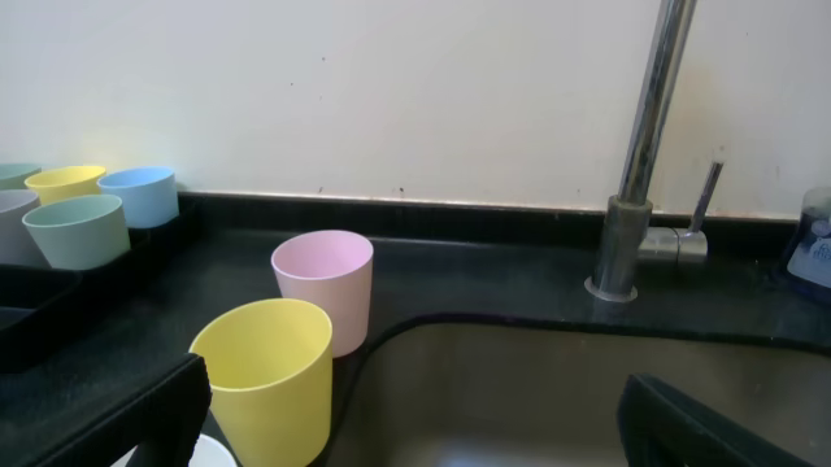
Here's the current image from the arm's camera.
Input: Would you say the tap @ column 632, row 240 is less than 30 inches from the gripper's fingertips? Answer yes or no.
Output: Yes
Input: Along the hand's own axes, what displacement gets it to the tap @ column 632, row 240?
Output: Right: 7.5 inches, then down: 4.1 inches, then forward: 10.5 inches
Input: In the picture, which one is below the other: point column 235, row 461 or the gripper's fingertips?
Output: Point column 235, row 461
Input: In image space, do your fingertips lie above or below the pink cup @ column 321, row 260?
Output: Below
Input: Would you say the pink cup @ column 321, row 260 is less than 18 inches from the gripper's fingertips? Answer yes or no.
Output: Yes
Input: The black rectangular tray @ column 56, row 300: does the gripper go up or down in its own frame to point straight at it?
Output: Down
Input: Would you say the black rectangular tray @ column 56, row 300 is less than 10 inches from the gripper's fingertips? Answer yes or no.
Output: No
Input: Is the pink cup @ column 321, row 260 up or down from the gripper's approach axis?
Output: Down
